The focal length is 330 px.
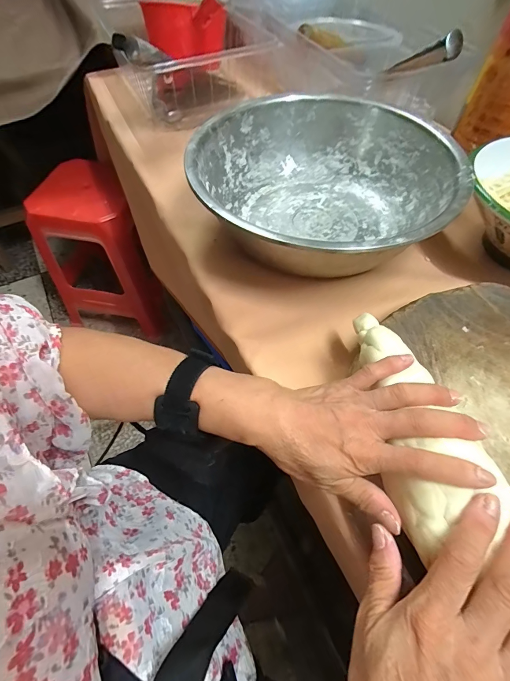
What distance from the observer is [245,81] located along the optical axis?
0.72 metres

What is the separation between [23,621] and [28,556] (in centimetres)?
2.8

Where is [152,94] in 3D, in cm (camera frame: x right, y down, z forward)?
(-20.7, -49.4, 67.2)

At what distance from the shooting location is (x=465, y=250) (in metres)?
0.47

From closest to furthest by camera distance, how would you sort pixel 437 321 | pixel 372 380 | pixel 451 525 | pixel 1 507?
pixel 1 507 < pixel 451 525 < pixel 372 380 < pixel 437 321

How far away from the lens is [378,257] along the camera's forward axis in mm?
379

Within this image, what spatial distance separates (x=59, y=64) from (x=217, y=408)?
1.08 metres

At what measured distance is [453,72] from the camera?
1.988 ft

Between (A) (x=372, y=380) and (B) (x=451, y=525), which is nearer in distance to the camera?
(B) (x=451, y=525)

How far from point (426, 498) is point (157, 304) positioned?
1.07 metres

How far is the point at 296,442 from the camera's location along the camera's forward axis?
24.3 centimetres

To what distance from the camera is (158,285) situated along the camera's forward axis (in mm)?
1111

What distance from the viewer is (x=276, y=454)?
0.25 m

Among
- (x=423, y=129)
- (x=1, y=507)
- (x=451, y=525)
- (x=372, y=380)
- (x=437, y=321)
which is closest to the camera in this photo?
(x=1, y=507)

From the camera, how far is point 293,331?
0.39 metres

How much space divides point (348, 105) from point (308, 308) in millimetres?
353

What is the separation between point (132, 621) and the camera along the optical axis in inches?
9.33

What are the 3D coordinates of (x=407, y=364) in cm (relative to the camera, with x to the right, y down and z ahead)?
(12.1, 1.9, 26.7)

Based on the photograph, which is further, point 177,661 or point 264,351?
point 264,351

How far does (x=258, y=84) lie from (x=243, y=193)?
419 millimetres

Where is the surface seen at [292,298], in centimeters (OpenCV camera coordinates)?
(4.6, -5.1, 40.9)

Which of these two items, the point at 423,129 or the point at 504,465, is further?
the point at 423,129

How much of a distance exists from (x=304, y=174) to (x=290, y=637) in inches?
40.05
